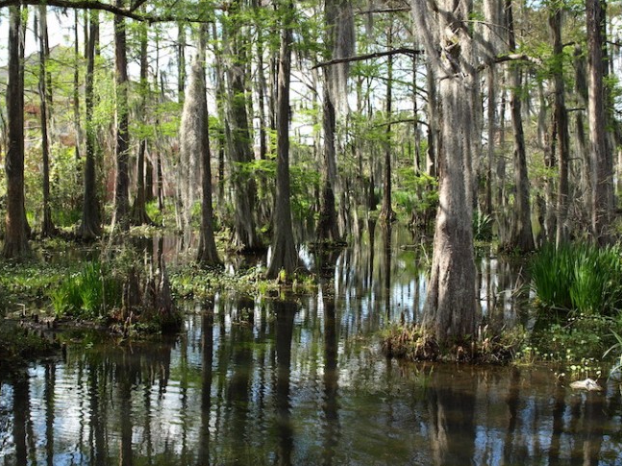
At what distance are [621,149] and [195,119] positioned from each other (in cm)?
1727

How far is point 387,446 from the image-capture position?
5.80 meters

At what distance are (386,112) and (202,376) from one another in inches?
825

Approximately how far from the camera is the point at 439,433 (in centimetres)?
613

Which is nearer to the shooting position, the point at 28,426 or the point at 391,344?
the point at 28,426

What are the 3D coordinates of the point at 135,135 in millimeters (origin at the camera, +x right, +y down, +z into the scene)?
(-5406, -2983, 20896)

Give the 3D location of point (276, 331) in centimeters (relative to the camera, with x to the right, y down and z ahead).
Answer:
(-52, 146, 1021)

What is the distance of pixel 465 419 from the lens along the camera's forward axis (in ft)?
21.3

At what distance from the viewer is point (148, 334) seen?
950 cm

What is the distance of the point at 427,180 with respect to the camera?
2341 centimetres

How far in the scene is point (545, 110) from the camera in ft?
67.7

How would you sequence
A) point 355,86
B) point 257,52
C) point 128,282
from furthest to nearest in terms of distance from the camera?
point 355,86
point 257,52
point 128,282

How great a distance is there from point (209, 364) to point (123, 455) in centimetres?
279

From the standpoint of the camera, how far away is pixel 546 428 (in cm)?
627

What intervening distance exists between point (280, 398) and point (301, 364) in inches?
53.7

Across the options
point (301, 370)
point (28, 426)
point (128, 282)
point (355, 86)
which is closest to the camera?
point (28, 426)

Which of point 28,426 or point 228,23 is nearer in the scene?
point 28,426

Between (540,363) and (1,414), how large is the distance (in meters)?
6.05

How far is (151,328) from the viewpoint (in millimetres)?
9629

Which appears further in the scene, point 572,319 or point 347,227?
point 347,227

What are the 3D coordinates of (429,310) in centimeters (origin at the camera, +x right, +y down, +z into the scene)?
(146, 96, 847)

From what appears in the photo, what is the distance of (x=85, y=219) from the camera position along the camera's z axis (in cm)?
2189

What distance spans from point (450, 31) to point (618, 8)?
1477 cm
